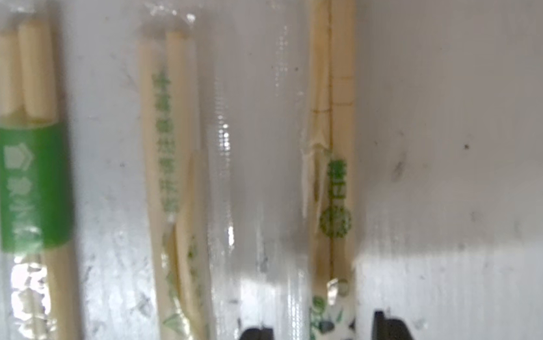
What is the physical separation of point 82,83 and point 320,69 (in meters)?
0.05

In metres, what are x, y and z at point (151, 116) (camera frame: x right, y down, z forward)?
(-0.026, -0.012, 0.099)

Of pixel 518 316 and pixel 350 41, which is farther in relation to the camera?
pixel 518 316

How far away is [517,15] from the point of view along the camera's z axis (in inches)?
3.67

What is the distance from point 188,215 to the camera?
107 millimetres

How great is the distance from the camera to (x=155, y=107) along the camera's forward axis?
98 mm

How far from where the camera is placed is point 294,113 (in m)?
0.10

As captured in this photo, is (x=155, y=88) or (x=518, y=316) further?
(x=518, y=316)

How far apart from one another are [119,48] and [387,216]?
72mm

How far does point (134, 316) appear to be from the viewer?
117 millimetres

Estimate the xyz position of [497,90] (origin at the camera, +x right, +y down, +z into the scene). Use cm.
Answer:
(5.5, -1.8, 9.9)

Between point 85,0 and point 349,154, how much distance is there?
0.213 feet

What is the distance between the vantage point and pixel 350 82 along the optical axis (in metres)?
0.10

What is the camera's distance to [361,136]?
0.10 m

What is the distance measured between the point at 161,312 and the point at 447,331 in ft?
0.25

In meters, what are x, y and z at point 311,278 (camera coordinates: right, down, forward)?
(0.011, 0.025, 0.114)

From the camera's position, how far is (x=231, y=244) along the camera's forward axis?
4.36 inches

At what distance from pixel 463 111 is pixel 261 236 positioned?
0.185ft

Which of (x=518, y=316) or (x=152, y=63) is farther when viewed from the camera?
(x=518, y=316)

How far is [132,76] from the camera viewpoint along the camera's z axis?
0.319ft

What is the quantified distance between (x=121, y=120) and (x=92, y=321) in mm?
48
